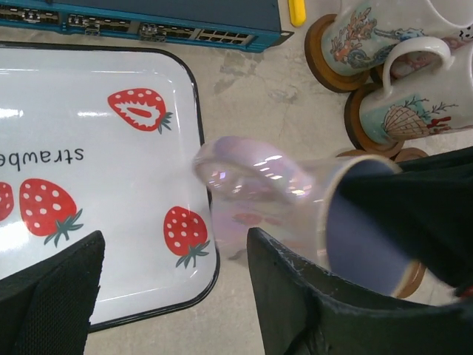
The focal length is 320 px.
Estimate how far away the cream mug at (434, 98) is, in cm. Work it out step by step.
Real span ≈ 10.9 cm
Edge pixels: (423, 36), (440, 133)
Span in pixels = √((440 - 423)² + (133 - 36)²) = 98 px
Depth = focal length × real span / span in pixels = 320 × 10.9 / 98 = 35.6 cm
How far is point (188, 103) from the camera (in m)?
0.34
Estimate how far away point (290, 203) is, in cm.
17.0
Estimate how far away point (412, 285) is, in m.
0.43
